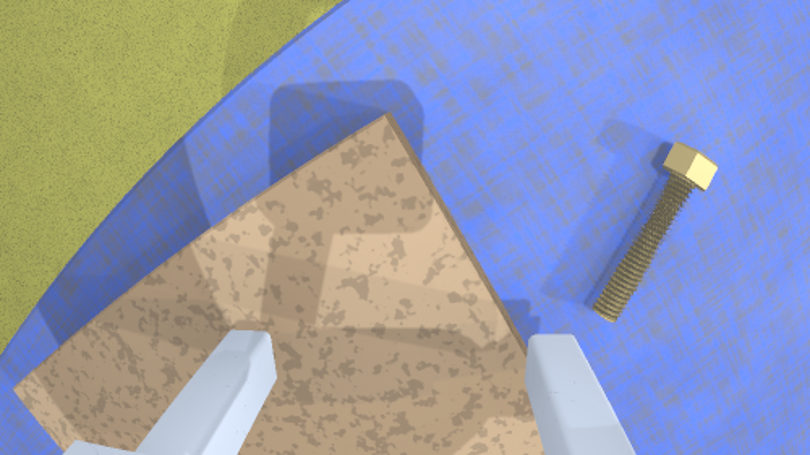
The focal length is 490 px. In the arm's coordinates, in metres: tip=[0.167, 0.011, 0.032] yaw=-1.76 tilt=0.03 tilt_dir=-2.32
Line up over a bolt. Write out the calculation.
Bolt: at (630, 271)
Where the gripper would land: (399, 341)
Offset right in the picture ≈ 0.072 m
Offset up in the picture ≈ 0.015 m
Picture right, in the arm's axes = (cos(yaw), sin(yaw)) = (cos(-1.76), sin(-1.76)) = (-0.188, -0.982)
Picture up, in the arm's axes = (-sin(yaw), cos(yaw)) = (0.982, -0.188)
Move = offset right × picture right + offset up × picture up = 0.072 × (-0.188, -0.982) + 0.015 × (0.982, -0.188) = (0.001, -0.074) m
Goal = tip + move = (0.167, 0.011) + (0.001, -0.074) = (0.168, -0.063) m
Distance to move = √(0.001² + (-0.074)²) = 0.074 m
Lined up already (within 0.02 m)? 0.074 ≥ 0.02, so no
